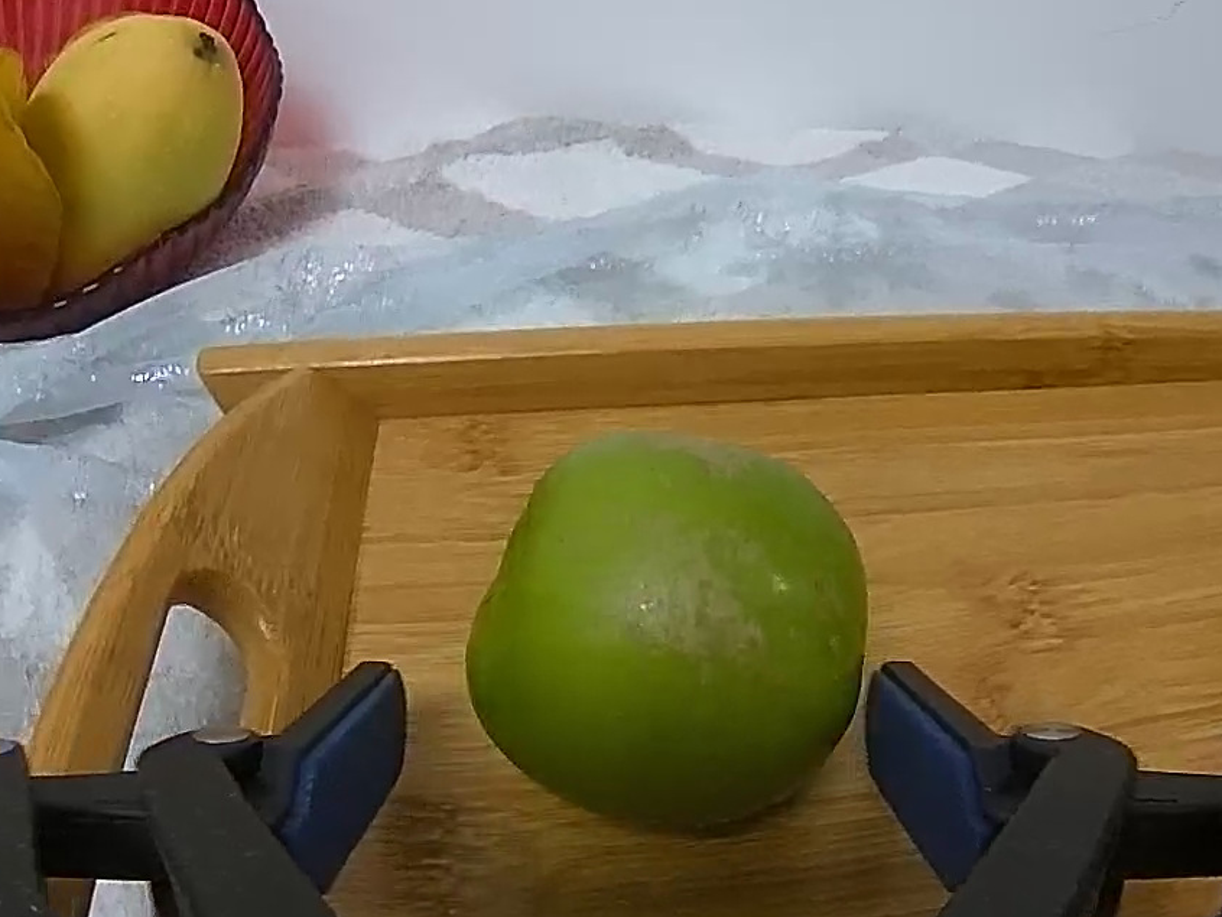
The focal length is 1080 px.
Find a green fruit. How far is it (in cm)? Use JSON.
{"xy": [668, 633], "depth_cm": 12.6}
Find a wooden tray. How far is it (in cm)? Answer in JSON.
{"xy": [1134, 529], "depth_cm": 22.0}
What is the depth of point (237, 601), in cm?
18.1
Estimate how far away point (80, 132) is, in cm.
29.9
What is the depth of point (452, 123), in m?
0.520
